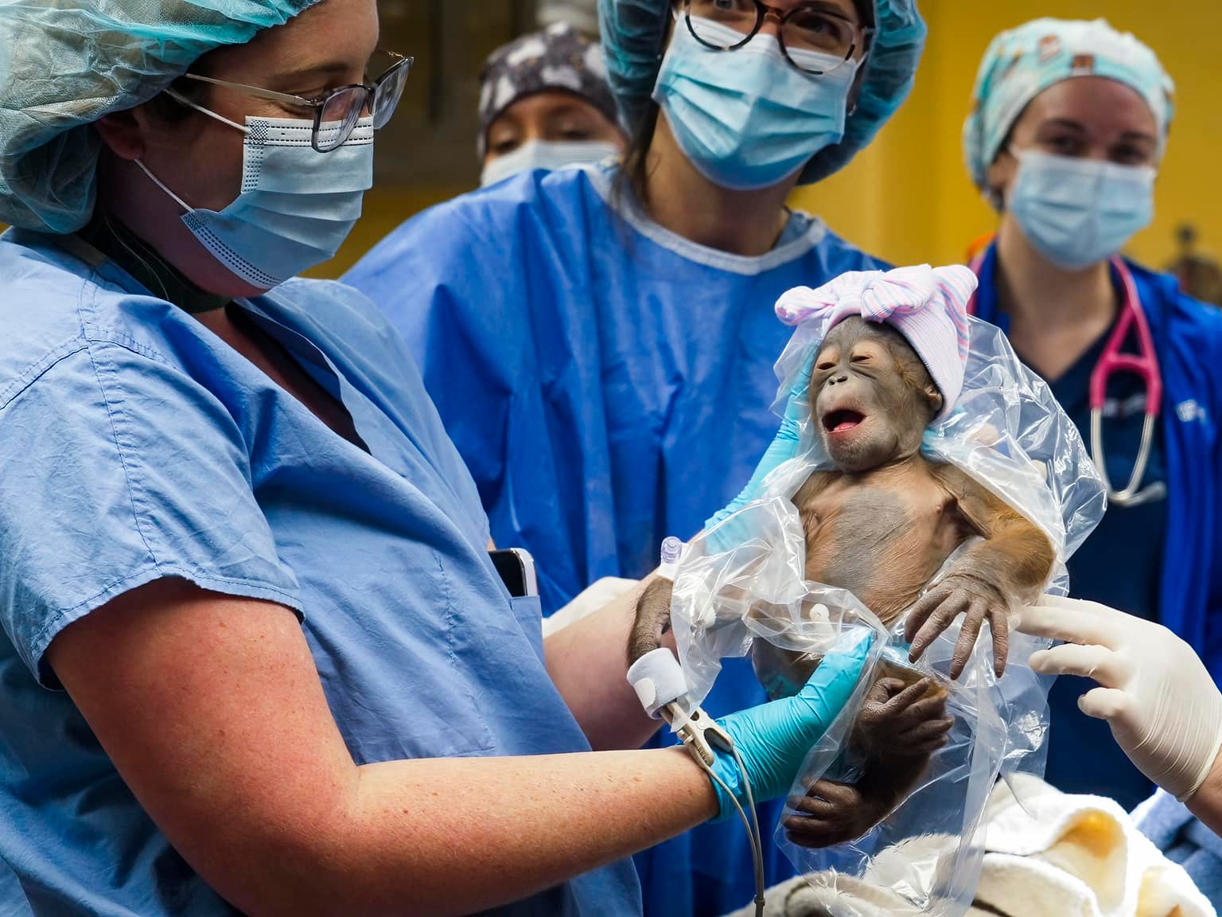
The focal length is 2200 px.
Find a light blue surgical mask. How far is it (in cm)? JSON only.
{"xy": [284, 200], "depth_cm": 144.8}
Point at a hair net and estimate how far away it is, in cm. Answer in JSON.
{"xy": [1049, 66], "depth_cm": 221.2}
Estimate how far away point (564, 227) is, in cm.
185.6
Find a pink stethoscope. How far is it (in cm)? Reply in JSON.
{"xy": [1149, 379], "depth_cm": 218.1}
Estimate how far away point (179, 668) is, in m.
1.299
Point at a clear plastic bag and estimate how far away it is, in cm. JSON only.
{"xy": [828, 618], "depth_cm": 148.9}
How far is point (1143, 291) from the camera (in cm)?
227.5
